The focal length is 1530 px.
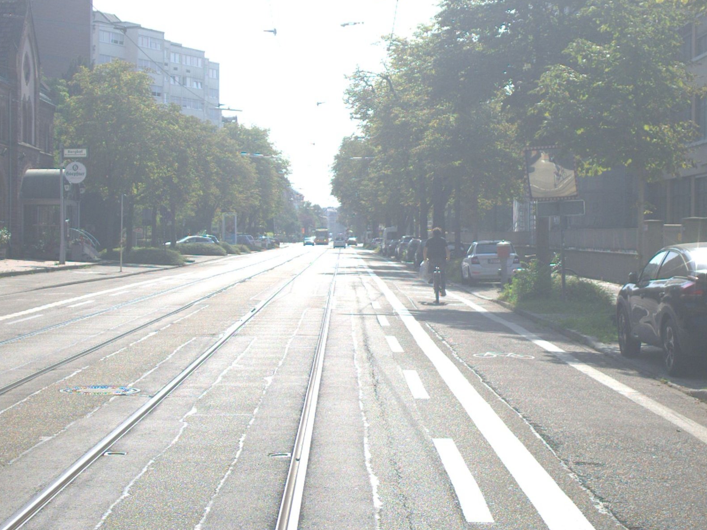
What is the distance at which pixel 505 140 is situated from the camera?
177 ft

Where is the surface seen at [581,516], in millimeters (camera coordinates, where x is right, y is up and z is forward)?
(1266, -1385, 8504)

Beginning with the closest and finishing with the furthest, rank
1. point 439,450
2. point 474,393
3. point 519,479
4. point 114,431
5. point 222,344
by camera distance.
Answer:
1. point 519,479
2. point 439,450
3. point 114,431
4. point 474,393
5. point 222,344

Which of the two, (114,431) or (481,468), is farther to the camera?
(114,431)

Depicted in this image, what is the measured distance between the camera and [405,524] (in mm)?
8204

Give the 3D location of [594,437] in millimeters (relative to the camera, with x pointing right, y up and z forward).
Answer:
(1868, -1333, 11903)

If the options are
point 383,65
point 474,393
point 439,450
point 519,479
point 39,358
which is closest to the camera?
point 519,479

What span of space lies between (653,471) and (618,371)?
25.9 feet

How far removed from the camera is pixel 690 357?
58.1ft

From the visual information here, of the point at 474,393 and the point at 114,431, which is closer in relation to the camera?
the point at 114,431

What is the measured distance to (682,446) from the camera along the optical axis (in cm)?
1161

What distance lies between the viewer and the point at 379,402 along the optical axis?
1400 cm

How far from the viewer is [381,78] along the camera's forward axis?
7227 cm

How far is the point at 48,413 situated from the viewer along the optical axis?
42.5ft

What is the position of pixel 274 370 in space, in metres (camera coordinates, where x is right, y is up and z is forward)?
(-0.88, -1.17, 17.01)

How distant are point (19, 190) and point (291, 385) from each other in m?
56.3

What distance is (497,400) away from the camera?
47.7 ft

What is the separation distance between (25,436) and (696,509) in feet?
16.6

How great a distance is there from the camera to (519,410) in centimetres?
1378

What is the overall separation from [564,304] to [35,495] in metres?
23.7

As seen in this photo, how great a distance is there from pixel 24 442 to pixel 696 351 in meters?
9.14

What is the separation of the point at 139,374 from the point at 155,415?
342 centimetres

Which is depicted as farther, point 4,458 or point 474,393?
point 474,393
